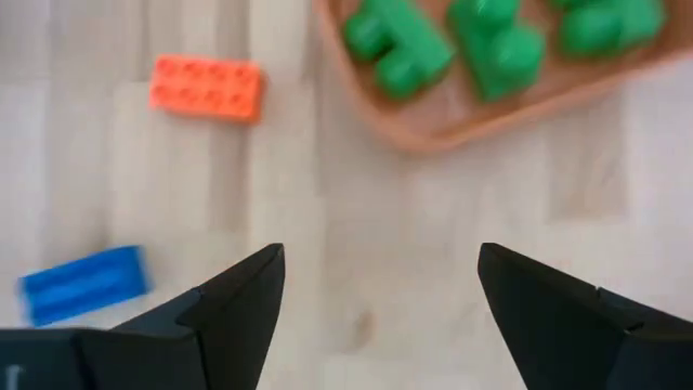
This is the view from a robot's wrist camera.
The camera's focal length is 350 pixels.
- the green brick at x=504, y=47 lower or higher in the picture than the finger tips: higher
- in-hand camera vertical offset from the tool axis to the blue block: 0.070 m down
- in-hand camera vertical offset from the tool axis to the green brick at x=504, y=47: 0.065 m up
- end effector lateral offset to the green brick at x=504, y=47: 0.071 m to the right
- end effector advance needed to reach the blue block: 0.080 m
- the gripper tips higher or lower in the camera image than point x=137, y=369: higher
